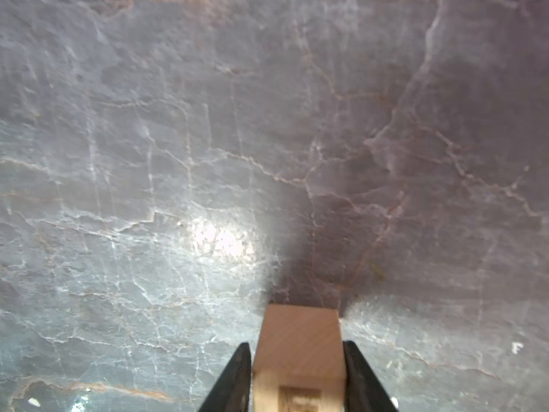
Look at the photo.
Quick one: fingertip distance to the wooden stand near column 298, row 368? 1.6 cm.
